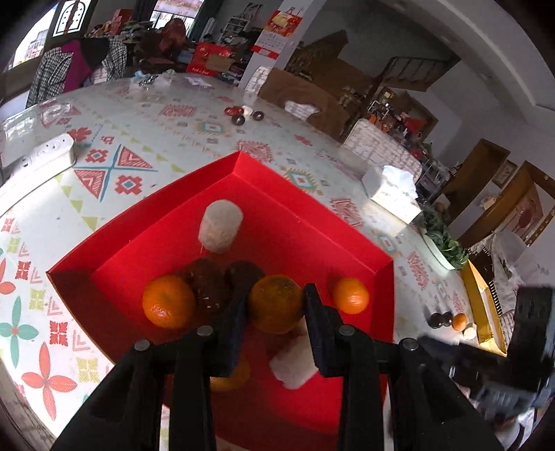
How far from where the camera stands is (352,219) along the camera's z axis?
0.329 meters

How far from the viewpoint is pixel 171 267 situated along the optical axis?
0.480 ft

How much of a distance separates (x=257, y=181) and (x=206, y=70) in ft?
8.688

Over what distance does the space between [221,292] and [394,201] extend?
0.423 meters

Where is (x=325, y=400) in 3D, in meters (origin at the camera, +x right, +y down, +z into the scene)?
(0.037, 0.127, 0.124)

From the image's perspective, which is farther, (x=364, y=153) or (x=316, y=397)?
(x=364, y=153)

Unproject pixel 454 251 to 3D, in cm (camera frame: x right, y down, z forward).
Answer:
(45.4, 4.4, 40.4)

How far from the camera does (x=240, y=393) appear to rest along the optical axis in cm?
10.8

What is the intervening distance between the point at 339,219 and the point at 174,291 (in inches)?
7.44

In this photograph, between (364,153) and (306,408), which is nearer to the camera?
(306,408)

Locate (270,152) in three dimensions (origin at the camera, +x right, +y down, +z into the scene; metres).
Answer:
(-0.011, -0.143, 0.357)

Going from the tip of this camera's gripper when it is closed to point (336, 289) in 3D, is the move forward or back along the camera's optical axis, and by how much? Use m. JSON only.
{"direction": "forward", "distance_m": 0.051}

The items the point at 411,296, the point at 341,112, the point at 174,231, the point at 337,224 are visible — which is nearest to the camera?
the point at 174,231

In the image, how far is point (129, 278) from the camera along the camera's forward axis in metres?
0.124

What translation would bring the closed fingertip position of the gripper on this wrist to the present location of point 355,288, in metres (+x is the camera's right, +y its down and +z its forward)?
(0.070, 0.013, 0.045)

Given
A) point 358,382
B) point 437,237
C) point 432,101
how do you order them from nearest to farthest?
point 358,382 < point 437,237 < point 432,101

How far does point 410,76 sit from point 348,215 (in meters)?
5.040

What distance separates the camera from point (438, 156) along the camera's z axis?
3.465 meters

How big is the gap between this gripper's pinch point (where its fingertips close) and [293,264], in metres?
0.076

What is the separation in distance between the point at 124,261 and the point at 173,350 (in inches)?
3.81

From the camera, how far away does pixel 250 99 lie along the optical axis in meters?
0.590

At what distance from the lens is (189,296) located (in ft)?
0.378

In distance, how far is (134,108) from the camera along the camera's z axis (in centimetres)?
27.6

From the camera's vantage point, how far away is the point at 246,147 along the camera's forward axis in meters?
0.331

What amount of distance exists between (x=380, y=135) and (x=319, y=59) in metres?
3.660

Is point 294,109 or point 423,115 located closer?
point 294,109

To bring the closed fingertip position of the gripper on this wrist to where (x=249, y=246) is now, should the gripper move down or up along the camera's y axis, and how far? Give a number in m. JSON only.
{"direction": "up", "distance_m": 0.024}
